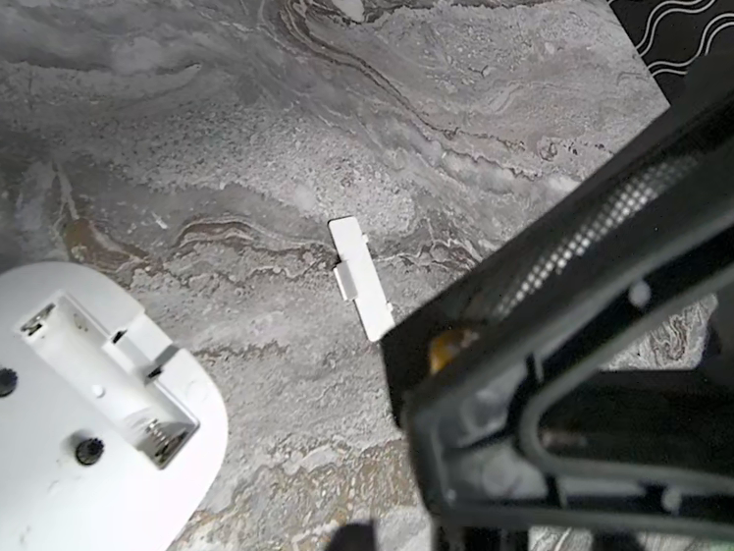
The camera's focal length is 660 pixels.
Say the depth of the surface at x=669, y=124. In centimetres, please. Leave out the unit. 8.2
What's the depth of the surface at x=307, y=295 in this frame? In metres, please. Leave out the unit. 0.307
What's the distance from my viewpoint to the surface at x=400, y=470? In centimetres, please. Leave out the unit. 30.4
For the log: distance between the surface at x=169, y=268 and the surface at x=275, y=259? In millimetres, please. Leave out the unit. 44
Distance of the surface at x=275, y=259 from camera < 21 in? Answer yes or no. yes
